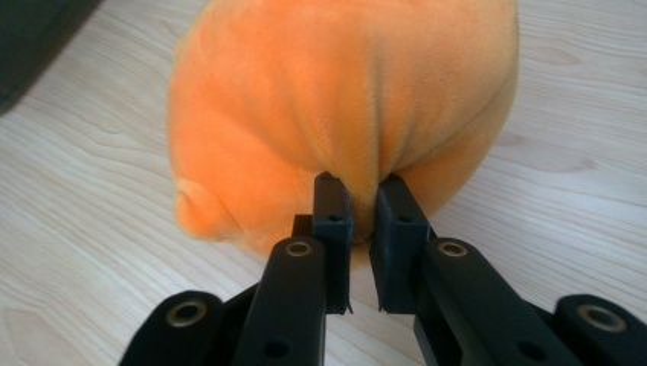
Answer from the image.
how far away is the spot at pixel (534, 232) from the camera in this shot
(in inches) It's roughly 6.3 in from the lens.
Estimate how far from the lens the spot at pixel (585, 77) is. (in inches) Looks like 7.1 in.
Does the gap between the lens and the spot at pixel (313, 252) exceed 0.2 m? No
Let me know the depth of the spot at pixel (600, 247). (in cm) Roughly 15.3 cm from the viewpoint.
